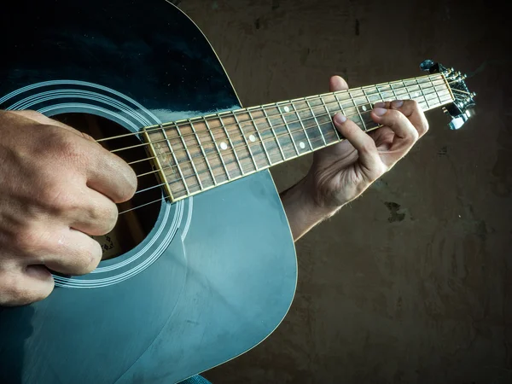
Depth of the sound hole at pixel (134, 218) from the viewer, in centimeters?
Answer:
It's 49.2 cm away.
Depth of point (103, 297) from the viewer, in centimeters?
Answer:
It's 44.8 cm away.
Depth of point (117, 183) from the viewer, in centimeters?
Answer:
It's 41.4 cm away.
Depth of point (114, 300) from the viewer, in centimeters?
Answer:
It's 45.2 cm away.
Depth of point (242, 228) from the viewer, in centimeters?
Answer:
It's 50.9 cm away.
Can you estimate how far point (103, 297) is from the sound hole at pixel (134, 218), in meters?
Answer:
roughly 0.067 m
